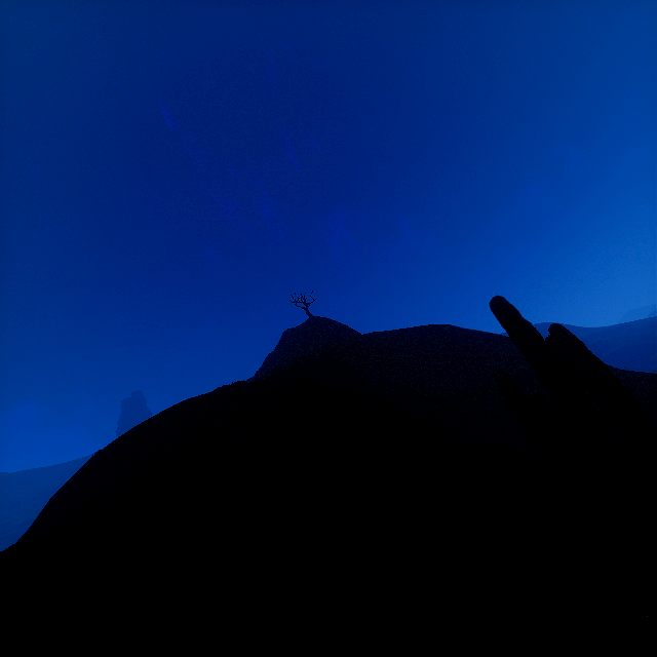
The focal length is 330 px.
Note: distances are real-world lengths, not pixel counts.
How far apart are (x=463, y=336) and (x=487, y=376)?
448 cm

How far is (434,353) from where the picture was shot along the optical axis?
23.6m

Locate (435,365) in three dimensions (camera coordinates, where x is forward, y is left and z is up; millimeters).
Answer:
(22625, -7388, -2581)

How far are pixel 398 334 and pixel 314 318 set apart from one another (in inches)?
445

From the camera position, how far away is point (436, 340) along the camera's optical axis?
80.4 feet

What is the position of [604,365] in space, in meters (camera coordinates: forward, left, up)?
(5.18, -4.34, -0.59)

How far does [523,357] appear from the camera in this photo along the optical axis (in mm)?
21516

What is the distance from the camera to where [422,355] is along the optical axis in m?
23.5

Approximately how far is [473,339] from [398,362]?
7.00 meters

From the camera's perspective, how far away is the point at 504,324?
18.8 feet

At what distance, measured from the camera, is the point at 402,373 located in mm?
20078

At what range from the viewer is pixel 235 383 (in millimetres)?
11508

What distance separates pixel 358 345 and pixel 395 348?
9.10ft

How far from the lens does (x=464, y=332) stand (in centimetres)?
2488

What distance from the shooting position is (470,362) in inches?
875

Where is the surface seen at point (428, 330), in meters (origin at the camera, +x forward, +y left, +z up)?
(25.55, -7.78, -0.12)

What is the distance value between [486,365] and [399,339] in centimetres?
612
